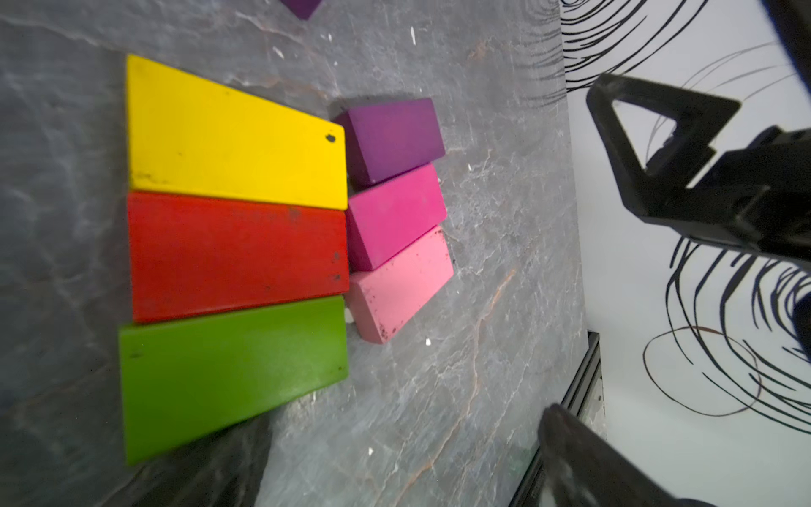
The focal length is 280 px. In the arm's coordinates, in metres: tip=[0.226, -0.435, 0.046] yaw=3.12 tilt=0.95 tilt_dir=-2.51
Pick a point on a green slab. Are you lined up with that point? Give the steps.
Green slab: pixel (209, 370)
Spot straight below the gripper: (339, 387)
Error right in the picture ≈ -0.050 m
Error up in the picture ≈ 0.021 m
Picture right, in the arm's axes = (cos(yaw), sin(yaw)) = (cos(3.12), sin(3.12)) = (-1.000, 0.022)
Picture up, in the arm's axes = (-sin(yaw), cos(yaw)) = (-0.022, -1.000)
Move = error right * picture right + error up * picture up = -0.050 * (-1.000, 0.022) + 0.021 * (-0.022, -1.000) = (0.050, -0.022) m
New position = tip + move = (0.226, -0.435) + (0.050, -0.022) = (0.276, -0.457) m
Distance to move = sqrt(0.050^2 + (-0.022)^2) = 0.055 m
Lined up (within 0.02 m)? 0.055 >= 0.02, so no
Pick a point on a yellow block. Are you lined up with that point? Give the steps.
Yellow block: pixel (215, 141)
Spot straight below the gripper: (339, 387)
Error right in the picture ≈ -0.051 m
Error up in the picture ≈ 0.079 m
Picture right, in the arm's axes = (cos(yaw), sin(yaw)) = (cos(3.12), sin(3.12)) = (-1.000, 0.022)
Picture up, in the arm's axes = (-sin(yaw), cos(yaw)) = (-0.022, -1.000)
Move = error right * picture right + error up * picture up = -0.051 * (-1.000, 0.022) + 0.079 * (-0.022, -1.000) = (0.049, -0.080) m
New position = tip + move = (0.226, -0.435) + (0.049, -0.080) = (0.275, -0.515) m
Distance to move = sqrt(0.049^2 + (-0.080)^2) = 0.094 m
Lined up (within 0.02 m)? 0.094 >= 0.02, so no
